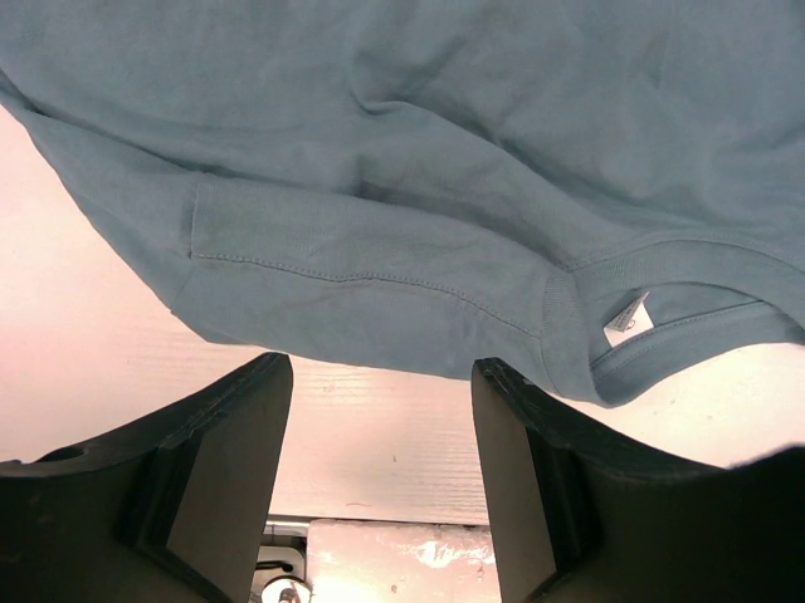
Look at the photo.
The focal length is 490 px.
Left or right: which way must the jaws travel to line up with the t-shirt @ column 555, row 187?
(A) left
(B) right
(B)
How far should the hand move laterally to line up with the white tag?
(A) right 131 millimeters
(B) left 131 millimeters
(A)
depth from camera for the white tag
(A) 493 millimeters
(B) 262 millimeters
(B)
What's the approach-axis offset to the t-shirt from the fingertips?
(A) 173 millimeters
(B) 105 millimeters
(C) 286 millimeters
(B)
